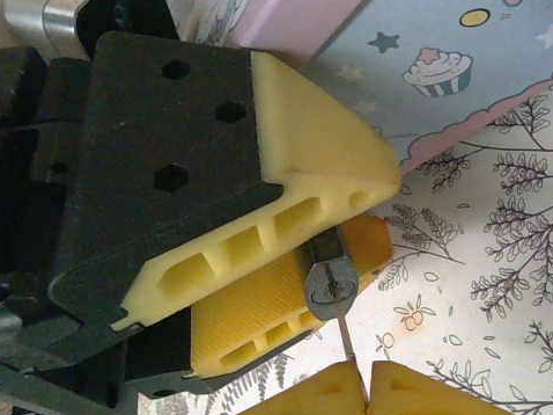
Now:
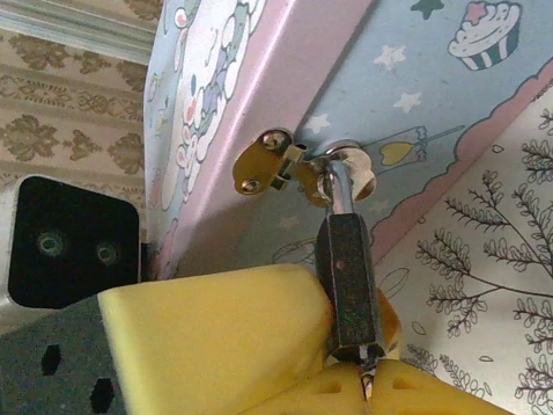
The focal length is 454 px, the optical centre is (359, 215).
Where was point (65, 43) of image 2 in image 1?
out of view
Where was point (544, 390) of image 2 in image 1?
[509, 222]
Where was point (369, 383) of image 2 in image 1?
on the gripper
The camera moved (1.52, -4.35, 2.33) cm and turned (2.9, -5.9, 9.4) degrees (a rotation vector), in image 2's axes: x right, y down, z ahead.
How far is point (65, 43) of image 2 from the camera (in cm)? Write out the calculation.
Same point in image 1: out of view, so can't triangulate
Estimated depth ≈ 68.0 cm
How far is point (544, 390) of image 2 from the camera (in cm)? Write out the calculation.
Same point in image 1: (509, 222)
Lens distortion: small
Without the rotation = (509, 222) rotated by (-2.9, 5.9, -9.4) degrees = (564, 216)
Parallax in y = 216 - 390 = -174 px
Pixels from centre = 216 - 215 = 1 px
Depth = (focal length * move down - pixels from centre * move ahead) / parallax = (454 * (-4.35) - 1 * 2.33) / (-174) = (-1974.9 - 2.33) / (-174) = -1977.23 / (-174) = 11.4 cm
